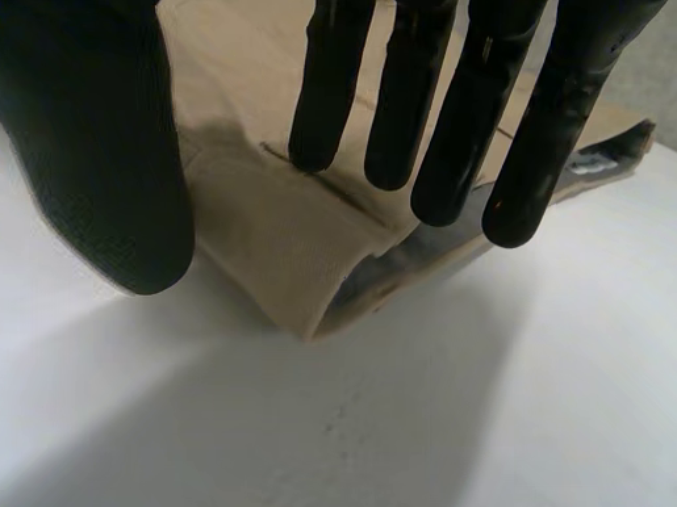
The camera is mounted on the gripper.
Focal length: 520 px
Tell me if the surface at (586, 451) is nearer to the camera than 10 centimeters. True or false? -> false
